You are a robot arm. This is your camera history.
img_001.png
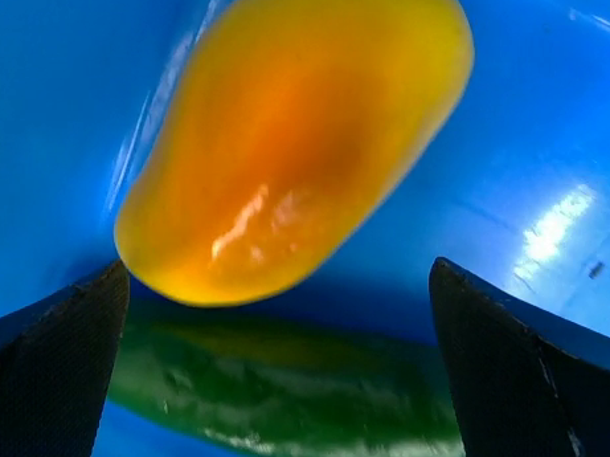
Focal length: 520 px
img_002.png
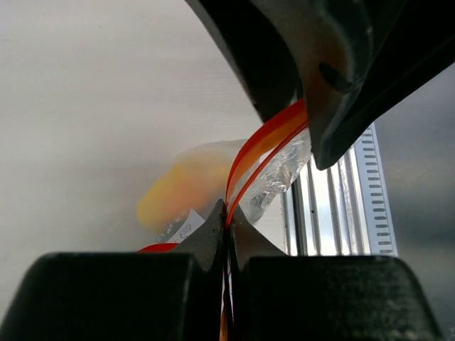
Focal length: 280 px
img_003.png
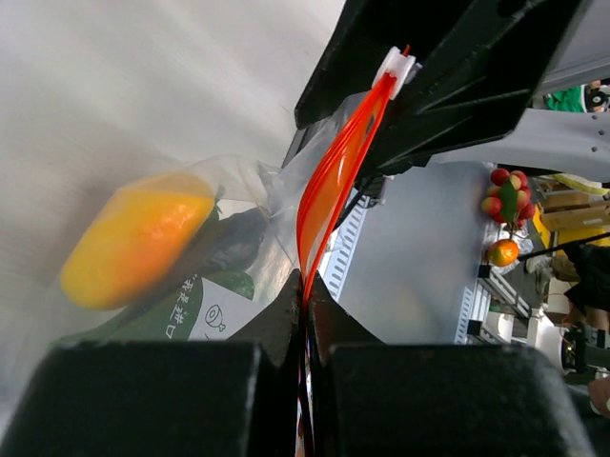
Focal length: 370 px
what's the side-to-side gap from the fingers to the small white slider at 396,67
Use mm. right: 35
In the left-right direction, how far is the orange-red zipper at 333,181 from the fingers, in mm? right: 11
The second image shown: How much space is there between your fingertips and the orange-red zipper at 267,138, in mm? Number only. 42
